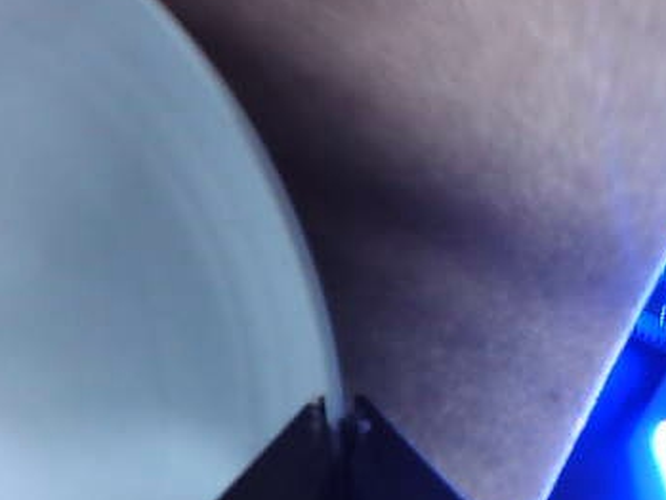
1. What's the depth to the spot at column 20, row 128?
16.8 cm
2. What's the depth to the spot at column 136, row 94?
15.9 cm
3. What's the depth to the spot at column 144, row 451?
17.1 cm
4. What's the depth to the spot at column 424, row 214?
16.5 cm
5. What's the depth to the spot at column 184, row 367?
16.6 cm
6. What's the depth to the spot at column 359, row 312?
16.9 cm
